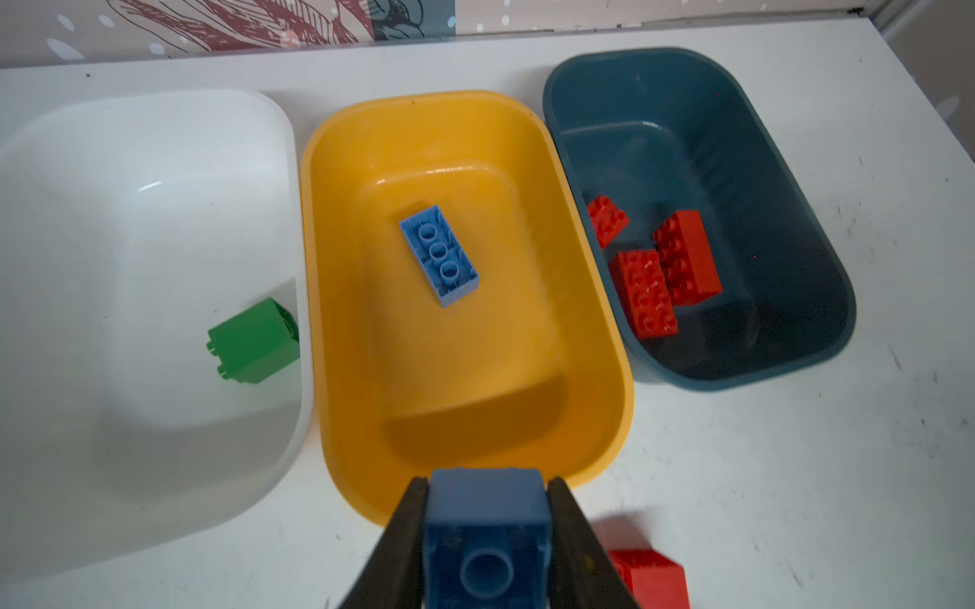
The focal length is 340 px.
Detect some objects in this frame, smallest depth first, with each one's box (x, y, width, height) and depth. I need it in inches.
red toy brick: [608, 549, 82, 60]; 7.4 in
green toy brick: [207, 298, 93, 86]; 8.1 in
yellow plastic bin: [301, 92, 332, 432]; 9.7 in
red toy brick: [653, 211, 69, 95]; 9.9 in
red toy brick: [610, 250, 68, 90]; 10.0 in
red toy brick: [587, 195, 43, 54]; 10.6 in
dark blue plastic bin: [543, 48, 312, 342]; 12.8 in

